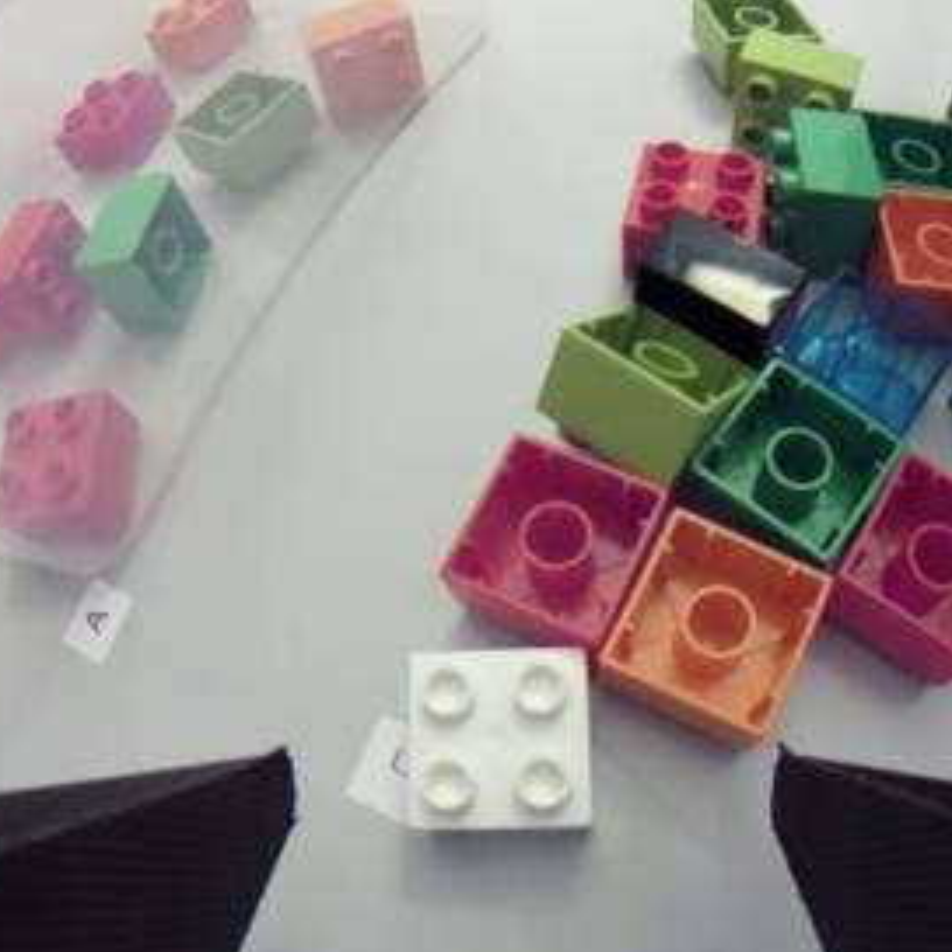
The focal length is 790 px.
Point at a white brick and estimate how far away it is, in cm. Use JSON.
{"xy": [505, 740], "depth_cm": 13.3}
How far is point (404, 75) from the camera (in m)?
0.20
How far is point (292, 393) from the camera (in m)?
0.18
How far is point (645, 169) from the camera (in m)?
0.17
